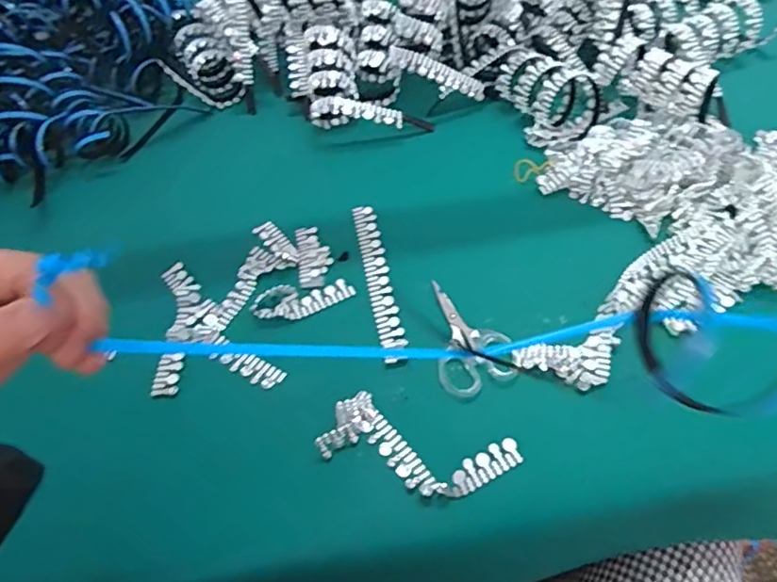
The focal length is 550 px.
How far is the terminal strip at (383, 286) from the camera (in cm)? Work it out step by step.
Opposite edges: (359, 206), (394, 348)
True size ~ 13.9 cm
Size in pixels = sqrt((394 - 359)**2 + (348 - 206)**2) = 146 px
Distance = focal length * true size / size in pixels = 550 * 13.9 / 146 = 52.4 cm
